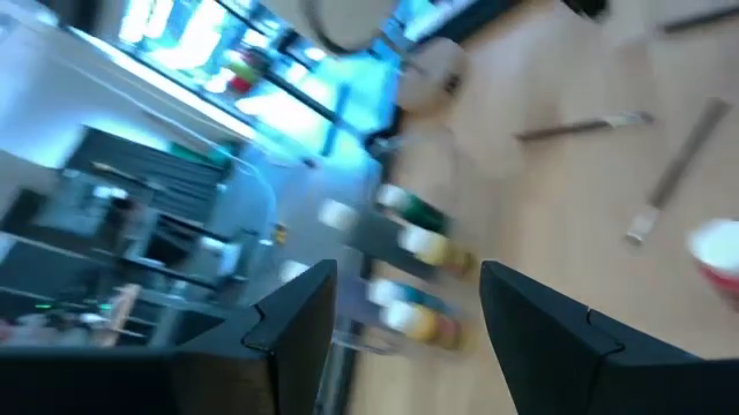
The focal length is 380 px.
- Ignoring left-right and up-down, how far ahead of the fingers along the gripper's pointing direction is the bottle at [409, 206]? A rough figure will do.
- around 0.32 m
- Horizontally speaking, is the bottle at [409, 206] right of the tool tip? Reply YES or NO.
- YES
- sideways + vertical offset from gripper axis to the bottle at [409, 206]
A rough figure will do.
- right by 0.03 m, down by 0.09 m
